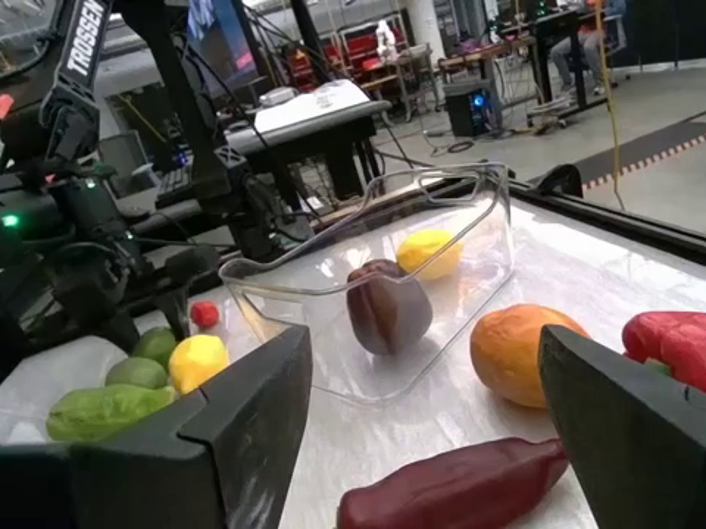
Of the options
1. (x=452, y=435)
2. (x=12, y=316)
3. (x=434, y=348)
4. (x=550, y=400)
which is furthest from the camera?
(x=12, y=316)

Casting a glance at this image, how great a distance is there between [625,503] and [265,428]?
0.192 feet

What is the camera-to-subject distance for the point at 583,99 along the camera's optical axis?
457.3 centimetres

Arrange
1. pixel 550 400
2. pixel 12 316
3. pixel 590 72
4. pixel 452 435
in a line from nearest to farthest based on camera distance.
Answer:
1. pixel 550 400
2. pixel 452 435
3. pixel 12 316
4. pixel 590 72

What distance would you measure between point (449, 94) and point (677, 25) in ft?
8.191

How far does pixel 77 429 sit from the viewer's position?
14.99 inches

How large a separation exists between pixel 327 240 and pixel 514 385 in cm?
46.5

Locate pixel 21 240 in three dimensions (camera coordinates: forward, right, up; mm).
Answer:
(410, -273, 20)

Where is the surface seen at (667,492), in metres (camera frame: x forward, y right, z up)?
(0.064, 0.044, -0.032)

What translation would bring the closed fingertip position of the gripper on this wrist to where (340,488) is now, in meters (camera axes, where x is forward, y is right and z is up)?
(0.189, -0.024, -0.119)

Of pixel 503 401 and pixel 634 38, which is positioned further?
pixel 634 38

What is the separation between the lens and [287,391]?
0.289ft

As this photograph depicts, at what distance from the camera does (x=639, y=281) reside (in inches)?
15.76

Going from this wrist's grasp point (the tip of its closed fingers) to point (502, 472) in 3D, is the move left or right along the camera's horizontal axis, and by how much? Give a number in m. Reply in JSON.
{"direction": "right", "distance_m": 0.059}

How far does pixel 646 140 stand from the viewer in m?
3.386

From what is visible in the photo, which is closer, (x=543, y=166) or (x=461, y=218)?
(x=461, y=218)

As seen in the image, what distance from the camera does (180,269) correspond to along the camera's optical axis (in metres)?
0.485

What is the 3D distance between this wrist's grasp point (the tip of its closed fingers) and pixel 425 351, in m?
0.292

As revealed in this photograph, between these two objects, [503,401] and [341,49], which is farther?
[341,49]

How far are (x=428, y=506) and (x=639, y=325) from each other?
0.152 m

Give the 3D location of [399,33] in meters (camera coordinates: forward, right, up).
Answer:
(4.951, 0.483, 2.389)

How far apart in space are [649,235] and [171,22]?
1.928 ft

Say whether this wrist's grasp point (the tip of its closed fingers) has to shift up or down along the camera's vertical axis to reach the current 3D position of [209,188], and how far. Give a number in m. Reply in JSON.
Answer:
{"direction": "up", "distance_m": 0.120}

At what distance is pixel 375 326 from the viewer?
0.353 meters

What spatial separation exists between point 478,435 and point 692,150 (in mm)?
3499

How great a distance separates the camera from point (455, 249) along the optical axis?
39.0 centimetres

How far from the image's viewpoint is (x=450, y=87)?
5.048 m
